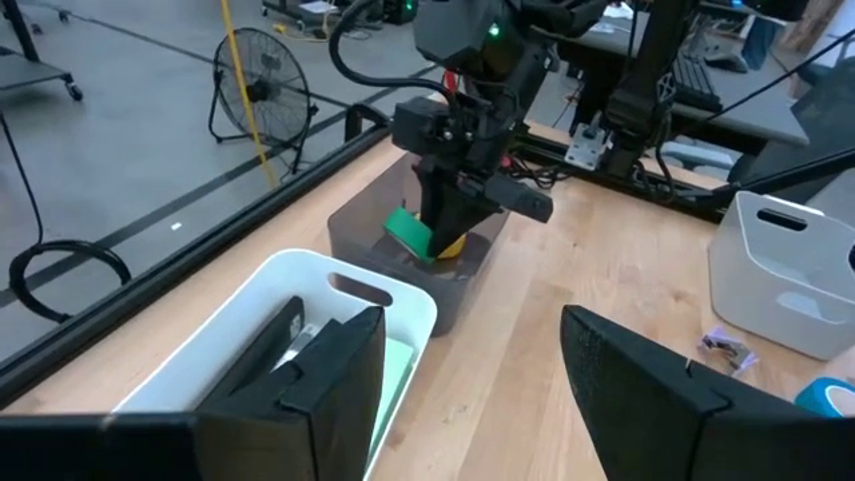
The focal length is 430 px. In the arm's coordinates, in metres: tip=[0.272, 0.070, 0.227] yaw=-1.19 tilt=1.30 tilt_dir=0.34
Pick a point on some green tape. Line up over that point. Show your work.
Green tape: at (405, 227)
Spot straight below the gripper: below the image
Error right in the image ≈ -0.012 m
Error up in the image ≈ 0.262 m
Image right, in the arm's axes = (cos(yaw), sin(yaw)) = (cos(-1.19), sin(-1.19)) = (0.372, -0.928)
Image up, in the arm's axes = (-sin(yaw), cos(yaw)) = (0.928, 0.372)
Move = error right · image right + error up · image up = -0.012 · (0.372, -0.928) + 0.262 · (0.928, 0.372) = (0.239, 0.109) m
Target = tip + move = (0.272, 0.070) + (0.239, 0.109) = (0.511, 0.179) m
Length of the move = √(0.239² + 0.109²) = 0.263 m
Lined up to begin with (within 0.02 m)? 0.263 ≥ 0.02, so no
